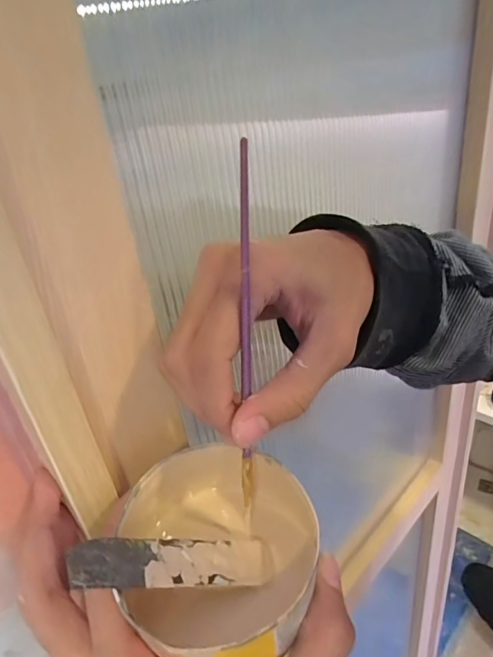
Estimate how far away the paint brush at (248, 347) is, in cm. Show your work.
Edges: (243, 137), (248, 511)
True span parallel to the image plane ≈ 15.2 cm
Apparent span = √((248 − 243)² + (511 − 137)²) = 374 px
Focal length ≈ 440 px
Depth = focal length × true span ÷ apparent span = 440 × 15.2 ÷ 374 = 17.9 cm
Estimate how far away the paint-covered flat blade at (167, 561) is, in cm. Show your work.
Edges: (65, 565), (270, 565)
True span parallel to the image plane ≈ 8.4 cm
Apparent span = 270 − 65 = 205 px
Depth = focal length × true span ÷ apparent span = 440 × 8.4 ÷ 205 = 18.0 cm
